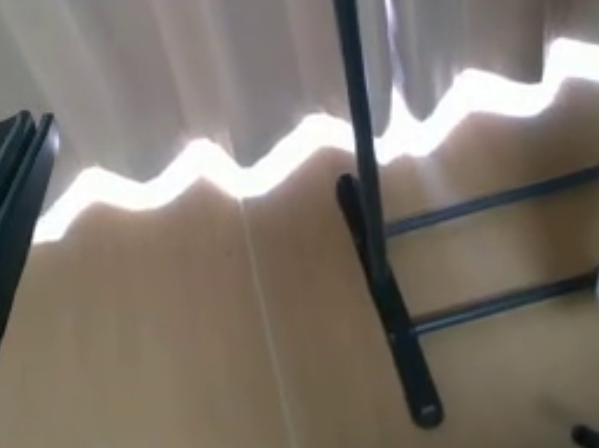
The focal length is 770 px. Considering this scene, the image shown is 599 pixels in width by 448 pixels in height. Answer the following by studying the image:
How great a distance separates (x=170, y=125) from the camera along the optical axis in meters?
1.165

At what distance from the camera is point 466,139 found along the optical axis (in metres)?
1.174

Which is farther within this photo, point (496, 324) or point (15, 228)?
point (496, 324)

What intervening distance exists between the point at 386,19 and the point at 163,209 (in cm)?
45.5

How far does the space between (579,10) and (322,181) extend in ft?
1.456

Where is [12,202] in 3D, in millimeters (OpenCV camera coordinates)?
(-51, -4, 136)

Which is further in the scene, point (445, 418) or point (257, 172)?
point (257, 172)

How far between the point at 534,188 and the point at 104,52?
624mm

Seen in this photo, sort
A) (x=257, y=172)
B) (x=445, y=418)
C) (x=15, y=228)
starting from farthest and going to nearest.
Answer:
(x=257, y=172) > (x=445, y=418) > (x=15, y=228)

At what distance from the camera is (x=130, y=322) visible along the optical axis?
1.120 metres

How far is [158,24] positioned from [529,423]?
691 millimetres

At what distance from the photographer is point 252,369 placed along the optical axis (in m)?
1.049

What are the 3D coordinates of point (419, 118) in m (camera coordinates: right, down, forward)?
(0.181, -0.165, 1.188)

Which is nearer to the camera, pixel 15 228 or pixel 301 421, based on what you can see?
pixel 15 228

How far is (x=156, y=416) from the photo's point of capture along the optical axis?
3.405ft

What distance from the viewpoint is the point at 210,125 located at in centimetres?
117.8

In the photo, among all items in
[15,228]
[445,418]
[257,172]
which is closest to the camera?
[15,228]

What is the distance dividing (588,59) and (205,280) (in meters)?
0.666

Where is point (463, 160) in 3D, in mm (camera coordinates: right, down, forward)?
(242, -97, 1157)

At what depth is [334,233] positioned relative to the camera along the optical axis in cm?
113.6

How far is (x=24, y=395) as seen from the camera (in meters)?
1.089

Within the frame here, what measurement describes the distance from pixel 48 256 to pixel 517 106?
0.766 meters

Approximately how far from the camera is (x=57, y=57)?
99.0 cm
